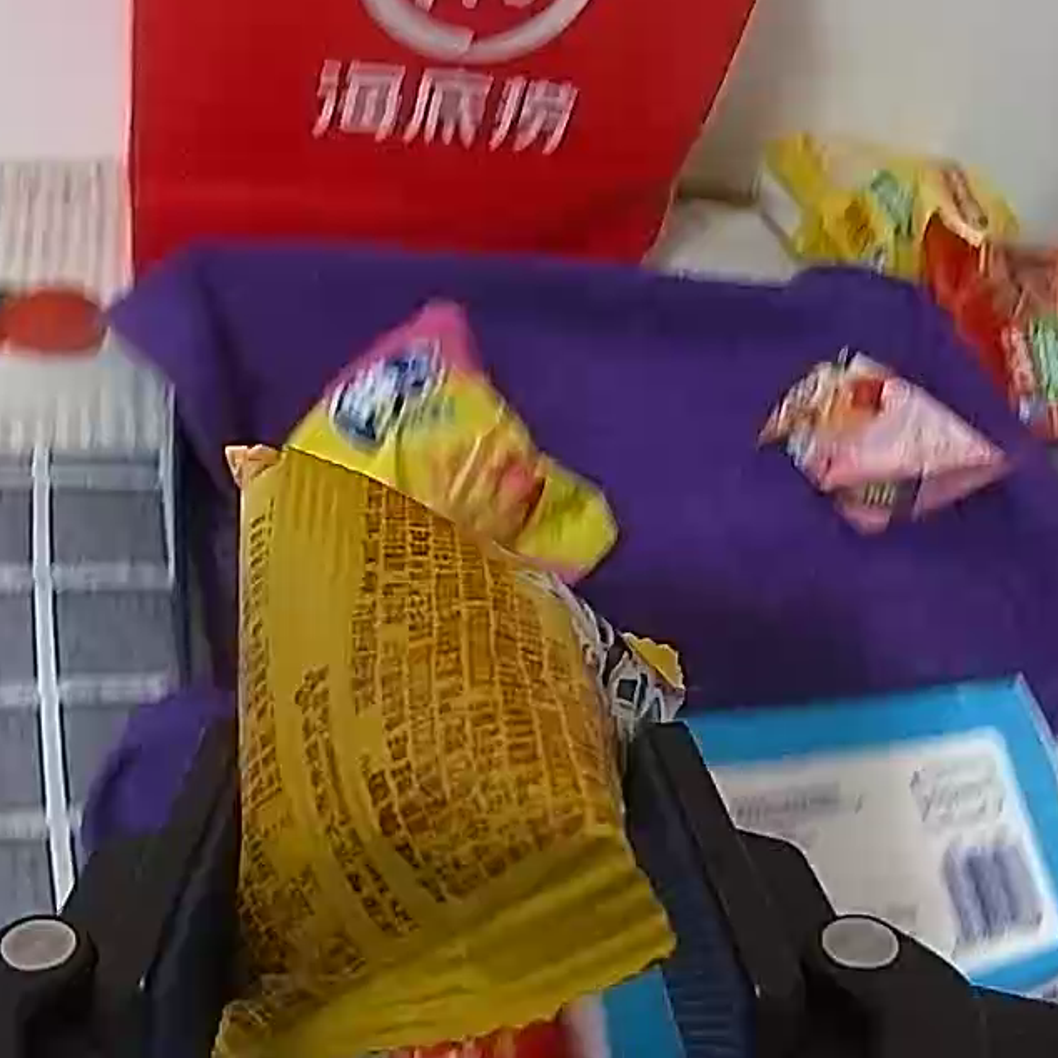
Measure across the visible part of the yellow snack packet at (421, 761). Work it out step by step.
Real span ≈ 3.8 cm
Edges: (237, 755), (618, 768)
Span in the image = √((618 - 237)² + (768 - 755)²) = 381 px
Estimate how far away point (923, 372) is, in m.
0.411
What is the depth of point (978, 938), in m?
0.207
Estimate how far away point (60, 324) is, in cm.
36.8
